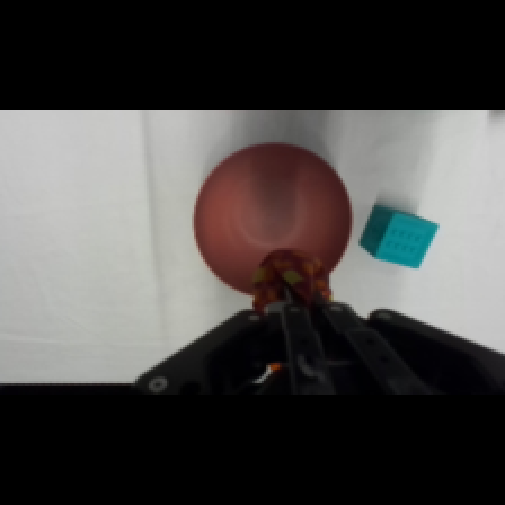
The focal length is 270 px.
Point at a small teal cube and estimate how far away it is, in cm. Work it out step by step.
Position in the image: (400, 235)
Opposite edges: (390, 260), (405, 213)
Size in the image = sqrt((405 - 390)^2 + (260 - 213)^2) = 49 px
Physical size ≈ 5.5 cm
Distance from the camera = focal length * physical size / size in the image = 270 * 5.5 / 49 = 30.3 cm
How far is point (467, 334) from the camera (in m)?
0.402
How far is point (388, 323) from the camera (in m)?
0.108
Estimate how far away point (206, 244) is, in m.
0.323
